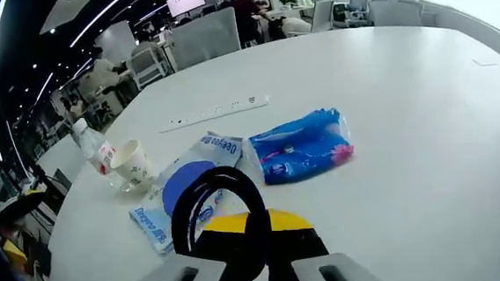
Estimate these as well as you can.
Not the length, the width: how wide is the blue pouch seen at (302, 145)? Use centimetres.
About 8.4 cm

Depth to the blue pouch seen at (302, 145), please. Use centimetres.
About 25.9 cm

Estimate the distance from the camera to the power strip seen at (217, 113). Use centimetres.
About 46.1 cm

